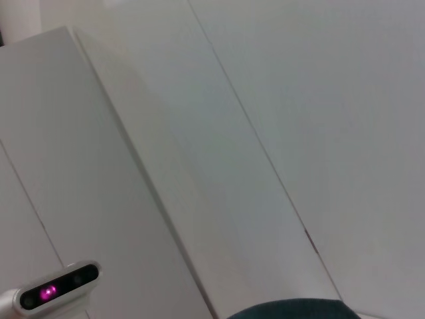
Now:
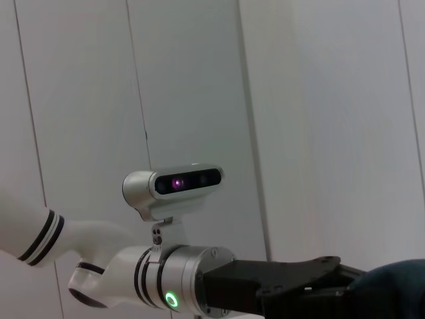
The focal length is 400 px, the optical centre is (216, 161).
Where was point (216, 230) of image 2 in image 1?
[148, 297]
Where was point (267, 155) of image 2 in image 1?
[171, 208]
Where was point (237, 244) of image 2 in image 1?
[172, 303]
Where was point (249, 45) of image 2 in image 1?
[120, 112]
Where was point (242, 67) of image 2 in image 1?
[121, 133]
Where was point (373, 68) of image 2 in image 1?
[221, 115]
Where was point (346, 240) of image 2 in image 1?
[258, 267]
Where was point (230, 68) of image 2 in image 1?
[109, 137]
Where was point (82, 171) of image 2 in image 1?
out of view
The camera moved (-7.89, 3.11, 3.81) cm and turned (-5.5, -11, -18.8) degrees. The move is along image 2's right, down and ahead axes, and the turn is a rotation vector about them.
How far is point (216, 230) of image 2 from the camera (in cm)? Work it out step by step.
In image 1: (148, 297)
Lens distortion: small
Corrected for the turn = (148, 297) rotated by (5.5, 11, 18.8) degrees = (193, 238)
Disparity in x = 193 - 216 = -23 px
Pixels from centre = 193 - 216 = -23 px
Depth = (focal length · move right - pixels from centre · move ahead) / disparity = (400 · (-7.89) - (-23) · 3.81) / (-23) = (-3156 - (-87.63)) / (-23) = -3068.37 / (-23) = 133.4 cm
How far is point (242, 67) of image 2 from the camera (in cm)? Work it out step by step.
In image 1: (121, 133)
Lens distortion: small
Corrected for the turn = (121, 133) rotated by (5.5, 11, 18.8) degrees = (218, 79)
Disparity in x = 218 - 242 = -24 px
Pixels from centre = 218 - 216 = 2 px
Depth = (focal length · move right - pixels from centre · move ahead) / disparity = (400 · (-7.89) - 2 · 3.81) / (-24) = (-3156 - 7.62) / (-24) = -3163.62 / (-24) = 131.8 cm
